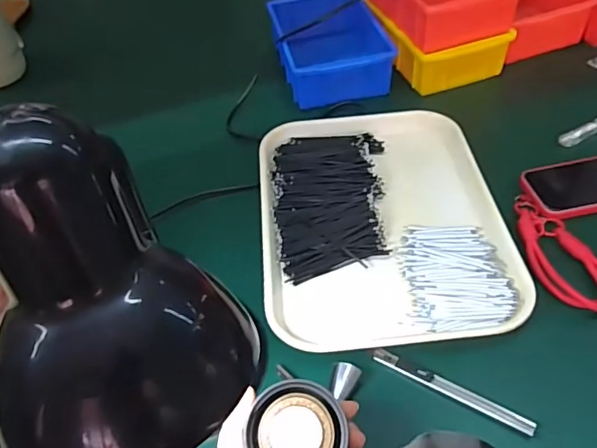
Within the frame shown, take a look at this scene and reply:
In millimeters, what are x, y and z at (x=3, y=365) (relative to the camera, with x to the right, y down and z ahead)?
(-110, 53, 196)

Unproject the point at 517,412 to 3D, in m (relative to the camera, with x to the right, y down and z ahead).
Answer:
(0.163, 0.140, 0.387)

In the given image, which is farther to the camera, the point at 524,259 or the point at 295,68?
the point at 295,68

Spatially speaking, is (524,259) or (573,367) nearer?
(573,367)

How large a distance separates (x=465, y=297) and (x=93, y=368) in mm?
329

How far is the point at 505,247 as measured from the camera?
18.75 inches

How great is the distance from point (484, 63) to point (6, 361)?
2.058 feet

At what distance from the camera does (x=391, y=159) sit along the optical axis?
1.938 ft

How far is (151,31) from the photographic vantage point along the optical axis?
109.1 cm

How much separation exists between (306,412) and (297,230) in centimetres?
21.9

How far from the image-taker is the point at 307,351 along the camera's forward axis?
1.406 ft

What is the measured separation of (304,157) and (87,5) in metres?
0.671

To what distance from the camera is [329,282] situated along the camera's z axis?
19.02 inches

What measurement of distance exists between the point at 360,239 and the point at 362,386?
0.455 feet

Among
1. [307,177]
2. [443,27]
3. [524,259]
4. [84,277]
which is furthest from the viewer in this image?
[443,27]

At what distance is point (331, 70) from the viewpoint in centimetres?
64.6

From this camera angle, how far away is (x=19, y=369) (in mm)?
195

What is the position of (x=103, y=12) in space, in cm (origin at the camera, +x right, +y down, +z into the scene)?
(-37.6, -40.8, 101.6)

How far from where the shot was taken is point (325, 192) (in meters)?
0.536

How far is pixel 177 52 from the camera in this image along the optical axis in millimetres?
1136

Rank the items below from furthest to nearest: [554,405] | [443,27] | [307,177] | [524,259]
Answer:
[443,27] → [307,177] → [524,259] → [554,405]

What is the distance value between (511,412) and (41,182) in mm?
358

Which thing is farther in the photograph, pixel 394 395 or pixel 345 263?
pixel 345 263
